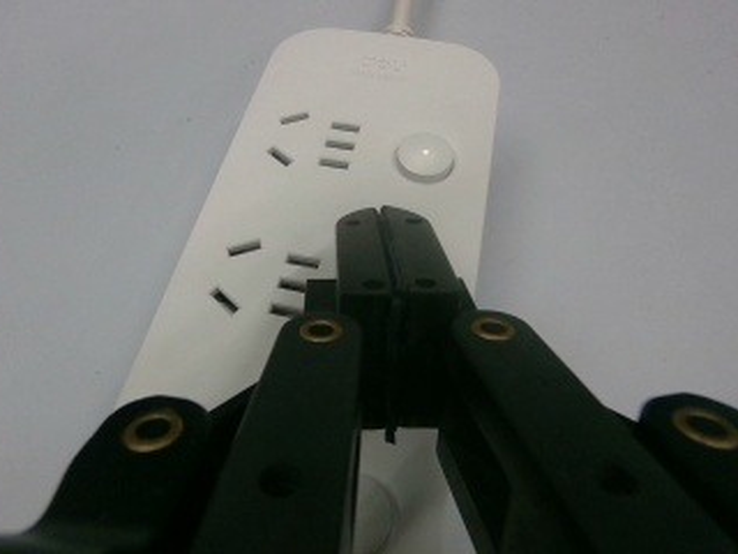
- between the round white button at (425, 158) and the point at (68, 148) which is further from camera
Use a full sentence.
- In terms of distance to the camera, between the round white button at (425, 158) and the point at (68, 148) the larger belongs to the point at (68, 148).
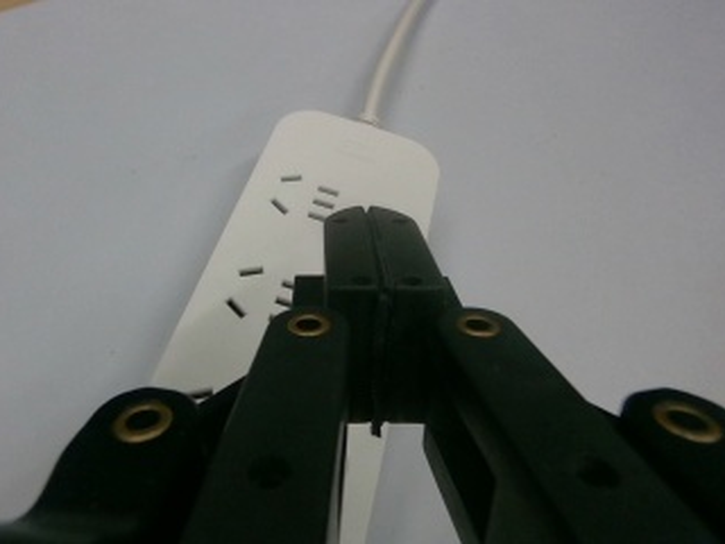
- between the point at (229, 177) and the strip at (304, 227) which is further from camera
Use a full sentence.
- In terms of distance to the camera, between the point at (229, 177) and the strip at (304, 227) the larger belongs to the point at (229, 177).
